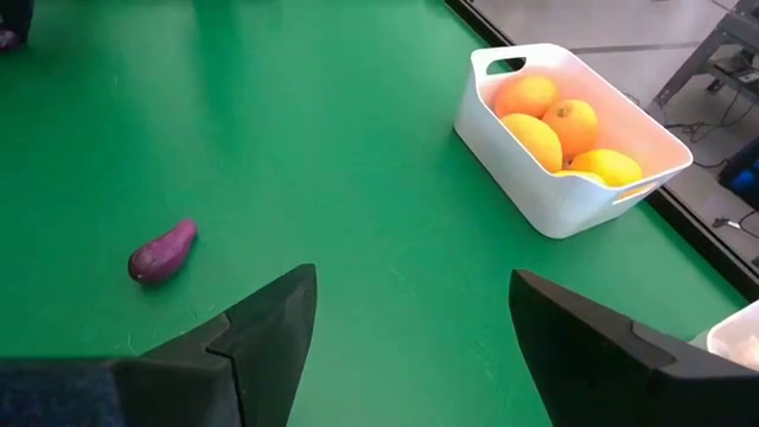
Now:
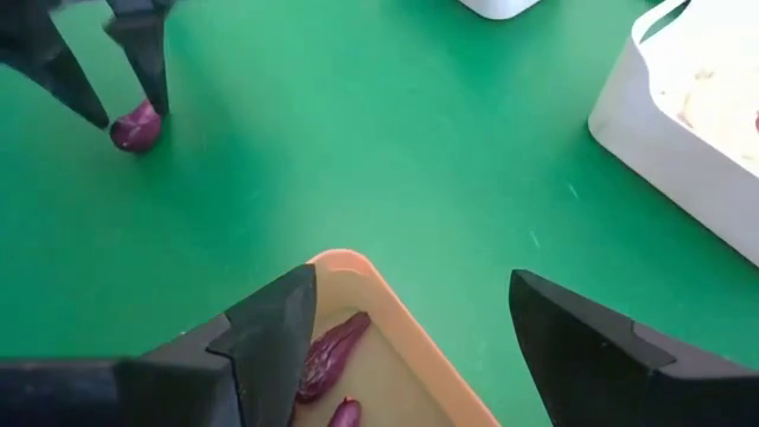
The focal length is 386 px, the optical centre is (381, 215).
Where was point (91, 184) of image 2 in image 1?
[80, 306]
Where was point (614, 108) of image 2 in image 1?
hidden
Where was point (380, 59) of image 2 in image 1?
[428, 246]
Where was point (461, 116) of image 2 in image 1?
[500, 340]
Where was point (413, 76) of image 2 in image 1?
[458, 276]
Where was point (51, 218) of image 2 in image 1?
[13, 340]
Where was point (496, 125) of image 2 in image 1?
hidden
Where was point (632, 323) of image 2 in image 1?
on the gripper
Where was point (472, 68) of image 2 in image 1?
hidden
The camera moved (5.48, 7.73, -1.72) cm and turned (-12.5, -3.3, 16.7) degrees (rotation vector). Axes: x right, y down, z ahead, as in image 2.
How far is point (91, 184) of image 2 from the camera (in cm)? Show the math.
Match in image 1: (80, 306)
Lens distortion: small
Corrected for the turn = (80, 306) rotated by (12.5, 3.3, -16.7) degrees = (150, 291)
Disparity in y = 291 - 184 = 107 px
Pixels from centre = 291 - 215 = 76 px
Depth = (focal length * move down - pixels from centre * move ahead) / disparity = (386 * 7.73 - 76 * (-1.72)) / 107 = (2983.78 - (-130.72)) / 107 = 3114.5 / 107 = 29.1 cm
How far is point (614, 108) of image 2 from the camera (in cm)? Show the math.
Match in image 1: hidden, so can't triangulate
Estimated depth ≈ 26.4 cm
